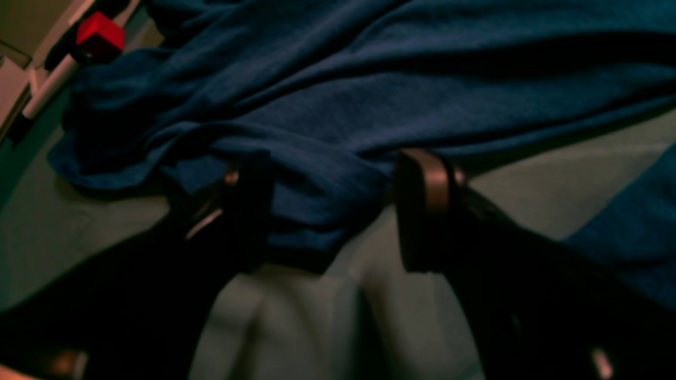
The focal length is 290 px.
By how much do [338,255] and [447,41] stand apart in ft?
0.438

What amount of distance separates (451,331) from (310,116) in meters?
0.140

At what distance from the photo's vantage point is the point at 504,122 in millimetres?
144

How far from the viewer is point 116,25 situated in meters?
0.305

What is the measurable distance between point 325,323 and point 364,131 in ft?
0.361

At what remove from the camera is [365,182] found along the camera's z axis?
153 millimetres

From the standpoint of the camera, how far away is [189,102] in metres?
0.210

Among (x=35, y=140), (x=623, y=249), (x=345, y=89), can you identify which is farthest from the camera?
(x=35, y=140)

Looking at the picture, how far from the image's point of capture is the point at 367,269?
0.154 meters

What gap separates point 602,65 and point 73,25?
0.491 meters

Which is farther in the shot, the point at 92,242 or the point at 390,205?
the point at 92,242

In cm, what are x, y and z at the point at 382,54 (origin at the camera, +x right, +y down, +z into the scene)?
(2.2, -8.0, 16.6)

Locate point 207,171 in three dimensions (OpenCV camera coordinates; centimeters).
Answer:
(-9.1, -1.5, 19.1)

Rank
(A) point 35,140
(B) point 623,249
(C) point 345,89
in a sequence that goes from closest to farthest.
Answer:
(B) point 623,249 → (C) point 345,89 → (A) point 35,140

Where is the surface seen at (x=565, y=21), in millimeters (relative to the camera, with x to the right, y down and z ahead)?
(112, -87, 143)

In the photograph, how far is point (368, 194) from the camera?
15.4 cm

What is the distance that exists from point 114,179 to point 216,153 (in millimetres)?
112

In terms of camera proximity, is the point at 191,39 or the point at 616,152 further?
the point at 191,39

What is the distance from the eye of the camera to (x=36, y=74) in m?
0.344

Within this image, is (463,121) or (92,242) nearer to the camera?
(463,121)

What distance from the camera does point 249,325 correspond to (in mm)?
171

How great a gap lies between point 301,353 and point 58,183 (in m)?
0.294

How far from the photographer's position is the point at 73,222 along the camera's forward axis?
0.246m
